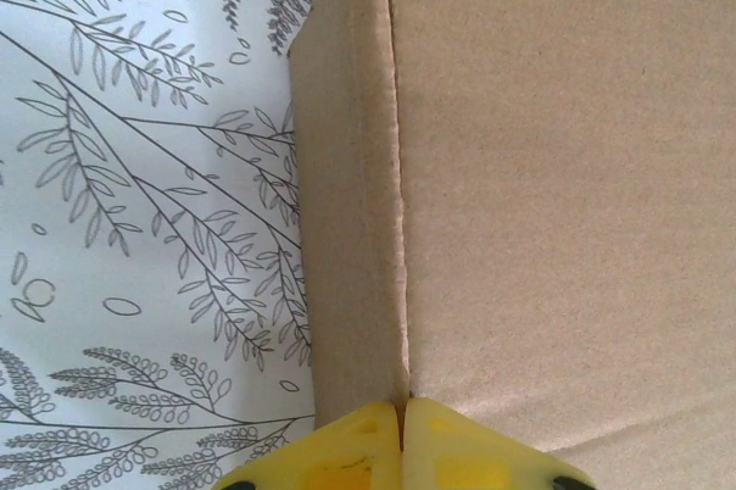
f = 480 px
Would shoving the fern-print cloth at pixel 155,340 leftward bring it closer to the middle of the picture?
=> no
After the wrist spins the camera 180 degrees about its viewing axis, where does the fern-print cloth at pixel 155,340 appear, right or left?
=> right
